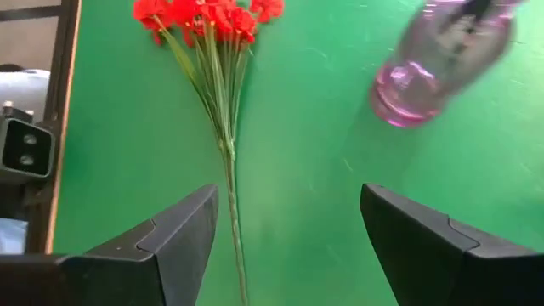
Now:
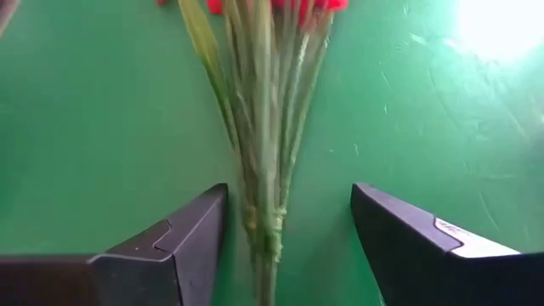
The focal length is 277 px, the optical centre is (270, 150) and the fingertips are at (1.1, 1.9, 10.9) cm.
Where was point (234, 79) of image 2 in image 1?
[206, 91]
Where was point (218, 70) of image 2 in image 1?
[200, 86]
